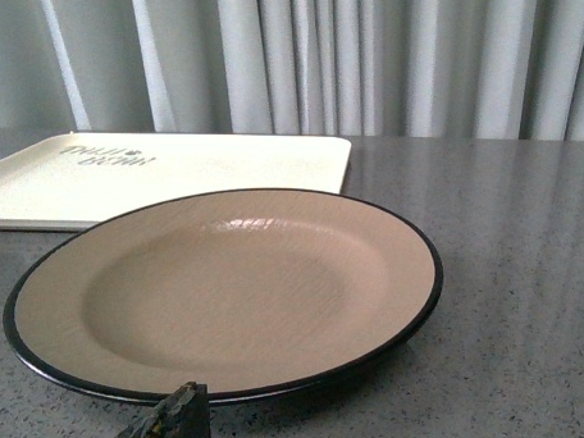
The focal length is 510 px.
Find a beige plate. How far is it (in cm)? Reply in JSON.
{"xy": [224, 292], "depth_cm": 31.3}
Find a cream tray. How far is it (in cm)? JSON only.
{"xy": [147, 177], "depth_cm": 54.9}
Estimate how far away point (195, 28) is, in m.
0.67
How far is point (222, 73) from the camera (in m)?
0.69
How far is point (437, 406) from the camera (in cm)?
25.2
